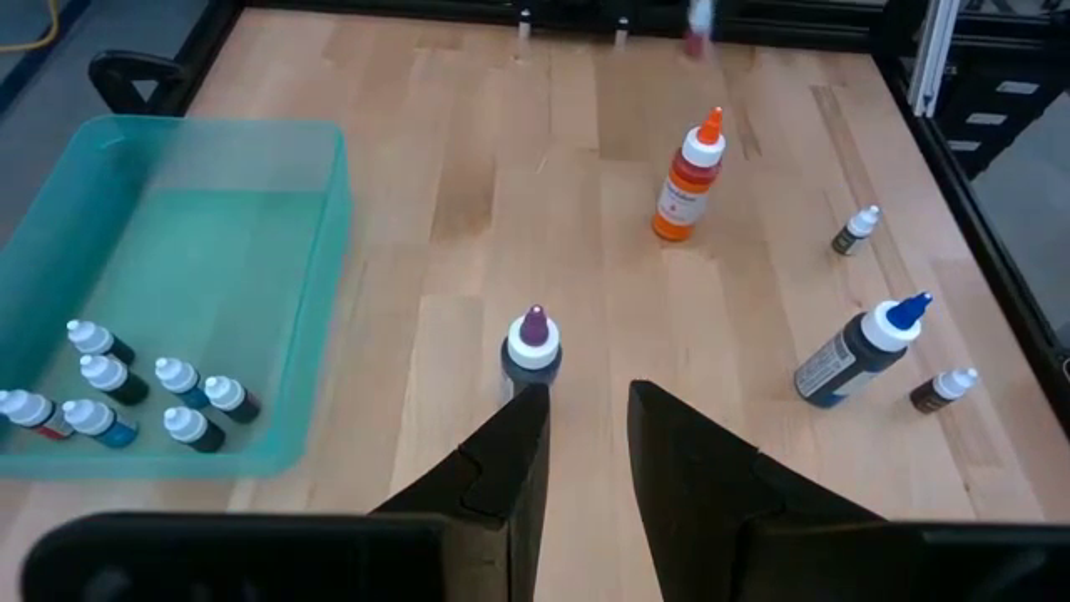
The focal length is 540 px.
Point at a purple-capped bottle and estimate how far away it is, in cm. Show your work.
Position in the image: (532, 340)
Edge pixels: (500, 355), (560, 350)
Span in pixels = sqrt((560 - 500)^2 + (355 - 350)^2) = 60 px
Real span ≈ 3.3 cm
Distance from the camera = focal length * real span / span in pixels = 540 * 3.3 / 60 = 29.7 cm
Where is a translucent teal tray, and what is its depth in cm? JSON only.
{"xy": [179, 241], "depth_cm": 41.7}
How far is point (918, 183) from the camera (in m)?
0.513
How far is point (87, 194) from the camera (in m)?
0.385
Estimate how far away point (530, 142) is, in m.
0.505
